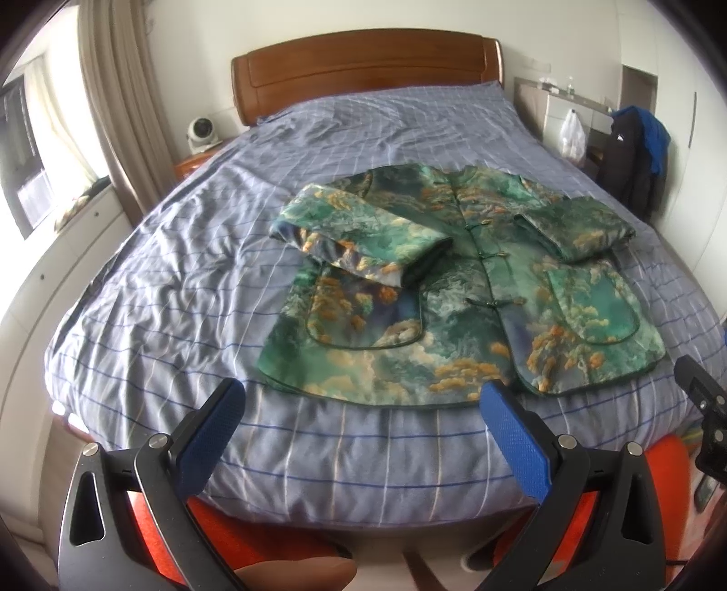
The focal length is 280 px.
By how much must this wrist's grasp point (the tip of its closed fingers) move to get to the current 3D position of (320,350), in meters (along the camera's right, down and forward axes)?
(-0.043, 0.018, 0.167)

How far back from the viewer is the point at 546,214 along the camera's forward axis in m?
0.409

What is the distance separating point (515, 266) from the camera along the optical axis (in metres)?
0.354

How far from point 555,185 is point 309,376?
785 millimetres

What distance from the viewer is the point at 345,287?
1.188ft

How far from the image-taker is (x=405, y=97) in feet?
4.232

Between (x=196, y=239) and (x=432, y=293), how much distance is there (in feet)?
1.663

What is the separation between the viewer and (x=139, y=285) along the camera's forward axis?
1.488ft

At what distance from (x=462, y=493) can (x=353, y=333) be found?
0.205 metres

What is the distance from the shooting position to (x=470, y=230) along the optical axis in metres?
0.446

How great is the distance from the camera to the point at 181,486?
0.054 metres

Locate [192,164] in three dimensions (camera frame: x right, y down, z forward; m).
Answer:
(-1.141, -0.931, 1.493)

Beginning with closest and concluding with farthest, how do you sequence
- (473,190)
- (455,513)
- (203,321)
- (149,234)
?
(455,513)
(203,321)
(473,190)
(149,234)

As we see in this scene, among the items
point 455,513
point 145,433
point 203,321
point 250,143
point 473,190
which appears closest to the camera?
point 455,513

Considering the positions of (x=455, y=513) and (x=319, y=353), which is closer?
(x=455, y=513)

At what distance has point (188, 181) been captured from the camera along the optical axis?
914mm

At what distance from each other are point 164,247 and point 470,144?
101.1 cm

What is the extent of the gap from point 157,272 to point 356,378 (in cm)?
48.3

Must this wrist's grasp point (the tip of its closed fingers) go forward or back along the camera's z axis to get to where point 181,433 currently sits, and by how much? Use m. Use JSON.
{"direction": "back", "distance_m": 0.062}

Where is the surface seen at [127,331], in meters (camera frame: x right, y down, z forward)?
(-0.410, 0.053, 0.367)

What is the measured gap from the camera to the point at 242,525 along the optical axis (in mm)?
215

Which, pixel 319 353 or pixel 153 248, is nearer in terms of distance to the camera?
pixel 319 353

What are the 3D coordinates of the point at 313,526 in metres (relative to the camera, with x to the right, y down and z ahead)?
(-0.047, 0.226, 0.213)

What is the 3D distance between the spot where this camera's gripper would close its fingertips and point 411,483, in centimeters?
16.4

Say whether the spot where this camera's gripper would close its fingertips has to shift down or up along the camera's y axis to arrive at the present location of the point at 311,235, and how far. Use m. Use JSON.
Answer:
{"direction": "up", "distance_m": 0.130}

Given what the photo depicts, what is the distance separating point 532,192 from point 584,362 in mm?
425

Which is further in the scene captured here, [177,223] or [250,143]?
[250,143]
